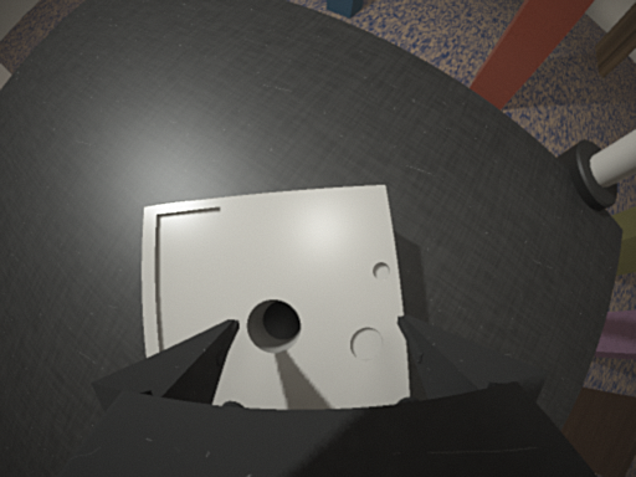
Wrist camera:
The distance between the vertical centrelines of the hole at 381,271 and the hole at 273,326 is 67 millimeters.
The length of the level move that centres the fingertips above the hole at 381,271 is 45 millimeters.
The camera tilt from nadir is 13°.
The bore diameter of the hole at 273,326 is 30 millimeters.
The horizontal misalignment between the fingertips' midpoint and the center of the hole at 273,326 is 23 millimeters.
